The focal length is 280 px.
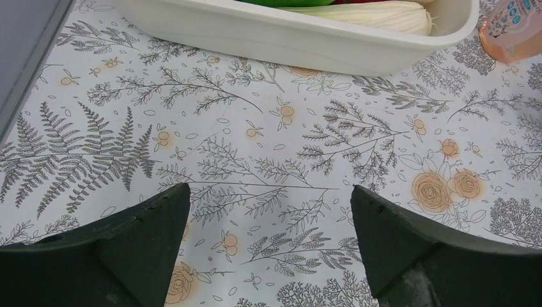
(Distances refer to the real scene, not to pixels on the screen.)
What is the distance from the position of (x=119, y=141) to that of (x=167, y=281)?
162mm

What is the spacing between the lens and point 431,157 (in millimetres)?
272

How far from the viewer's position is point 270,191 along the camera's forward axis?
0.240m

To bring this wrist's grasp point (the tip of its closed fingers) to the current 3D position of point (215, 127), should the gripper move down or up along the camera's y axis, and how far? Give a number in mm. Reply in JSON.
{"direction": "up", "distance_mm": 45}

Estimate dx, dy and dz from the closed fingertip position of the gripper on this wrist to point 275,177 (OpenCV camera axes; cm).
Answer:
(0.5, 0.0, 9.6)

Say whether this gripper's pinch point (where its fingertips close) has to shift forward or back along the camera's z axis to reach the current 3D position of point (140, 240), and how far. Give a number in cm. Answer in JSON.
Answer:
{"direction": "back", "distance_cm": 5.4}

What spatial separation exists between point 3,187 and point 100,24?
17.4 cm

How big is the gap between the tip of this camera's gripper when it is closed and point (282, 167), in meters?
0.101

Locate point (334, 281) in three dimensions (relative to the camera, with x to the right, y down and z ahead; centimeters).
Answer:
(5.0, 10.1, 22.1)

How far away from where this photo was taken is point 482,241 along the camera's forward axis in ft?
0.260

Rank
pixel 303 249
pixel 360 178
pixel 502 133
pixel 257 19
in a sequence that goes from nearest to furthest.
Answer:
pixel 257 19 → pixel 303 249 → pixel 360 178 → pixel 502 133

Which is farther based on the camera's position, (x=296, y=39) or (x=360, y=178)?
(x=360, y=178)

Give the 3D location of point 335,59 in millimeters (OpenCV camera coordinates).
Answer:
(58, -90, 254)

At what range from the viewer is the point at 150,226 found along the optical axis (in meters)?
0.103

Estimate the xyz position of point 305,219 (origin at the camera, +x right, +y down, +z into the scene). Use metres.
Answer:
(0.028, 0.054, 0.235)

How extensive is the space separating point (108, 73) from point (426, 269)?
0.292 m

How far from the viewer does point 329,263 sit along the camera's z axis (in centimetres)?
22.5

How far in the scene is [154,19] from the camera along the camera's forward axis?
23.6 centimetres

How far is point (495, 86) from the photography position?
0.315 metres

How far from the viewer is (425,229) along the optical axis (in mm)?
85

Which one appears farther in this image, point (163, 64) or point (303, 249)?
point (163, 64)

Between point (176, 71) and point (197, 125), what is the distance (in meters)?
0.064

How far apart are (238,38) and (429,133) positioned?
0.696 ft

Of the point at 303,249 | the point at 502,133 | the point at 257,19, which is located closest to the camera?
the point at 257,19

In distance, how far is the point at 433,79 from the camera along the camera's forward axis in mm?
307

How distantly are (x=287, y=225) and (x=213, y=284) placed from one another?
74 millimetres

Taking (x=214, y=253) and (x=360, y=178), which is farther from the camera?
(x=360, y=178)
